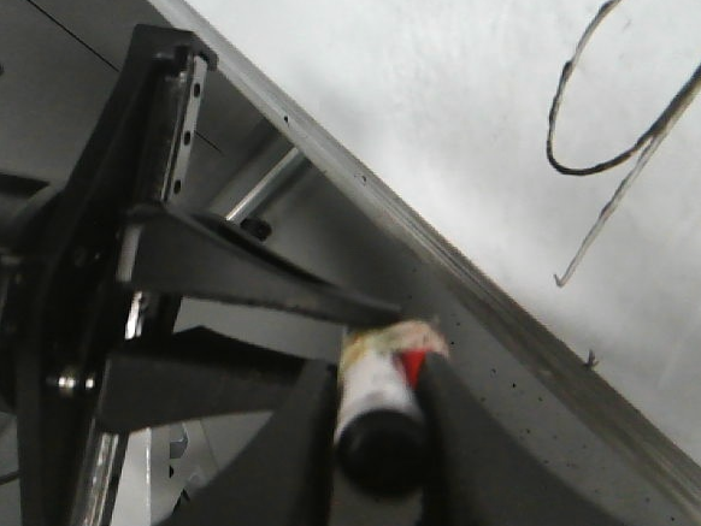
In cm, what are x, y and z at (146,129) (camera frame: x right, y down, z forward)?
(-5.9, -3.9, 17.2)

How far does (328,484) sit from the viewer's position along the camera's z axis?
10.9cm

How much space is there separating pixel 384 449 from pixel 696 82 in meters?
0.137

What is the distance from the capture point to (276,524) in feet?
0.232

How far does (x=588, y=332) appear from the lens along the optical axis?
0.212 metres

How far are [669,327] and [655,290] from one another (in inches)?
0.50

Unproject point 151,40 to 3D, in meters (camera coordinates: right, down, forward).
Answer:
(-0.057, -0.063, 0.168)

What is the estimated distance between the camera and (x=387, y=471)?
90mm

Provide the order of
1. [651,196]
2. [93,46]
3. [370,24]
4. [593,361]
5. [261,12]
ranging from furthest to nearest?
[93,46]
[261,12]
[370,24]
[593,361]
[651,196]

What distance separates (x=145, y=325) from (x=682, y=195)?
16.2cm

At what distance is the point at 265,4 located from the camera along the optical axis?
0.298m

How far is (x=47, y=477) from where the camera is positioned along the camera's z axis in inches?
6.33

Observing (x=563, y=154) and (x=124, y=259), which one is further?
(x=563, y=154)

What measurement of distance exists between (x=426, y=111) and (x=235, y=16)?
14.9 cm

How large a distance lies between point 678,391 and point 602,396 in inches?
1.08

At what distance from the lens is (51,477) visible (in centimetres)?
16.2

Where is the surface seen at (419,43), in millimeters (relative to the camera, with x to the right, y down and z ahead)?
(27, -85, 227)

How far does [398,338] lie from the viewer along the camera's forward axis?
132mm

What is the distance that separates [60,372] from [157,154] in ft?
0.214

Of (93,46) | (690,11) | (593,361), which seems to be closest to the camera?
(690,11)

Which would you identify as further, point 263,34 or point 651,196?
point 263,34

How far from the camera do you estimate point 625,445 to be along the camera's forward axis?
0.212 meters

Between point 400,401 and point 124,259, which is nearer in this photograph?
point 400,401
